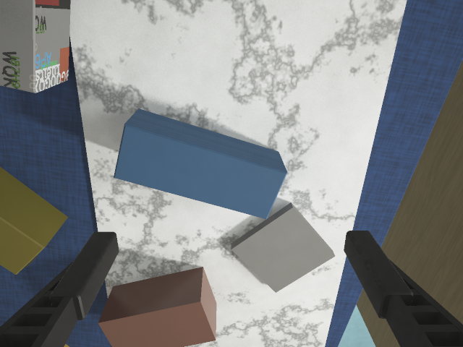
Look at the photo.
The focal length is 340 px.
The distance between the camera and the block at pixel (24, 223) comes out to 9.5 in.
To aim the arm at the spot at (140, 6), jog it 2.3 in to the left and 3.6 in up.
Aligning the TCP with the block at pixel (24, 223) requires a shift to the left.
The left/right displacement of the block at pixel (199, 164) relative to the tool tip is 0.8 in to the left.
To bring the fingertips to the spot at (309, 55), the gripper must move 2.1 in to the right, 2.5 in up and 5.1 in forward.
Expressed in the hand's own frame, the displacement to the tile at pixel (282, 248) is 1.7 in to the right, 3.6 in down and 5.0 in forward.
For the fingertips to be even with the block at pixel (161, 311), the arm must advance 3.7 in.
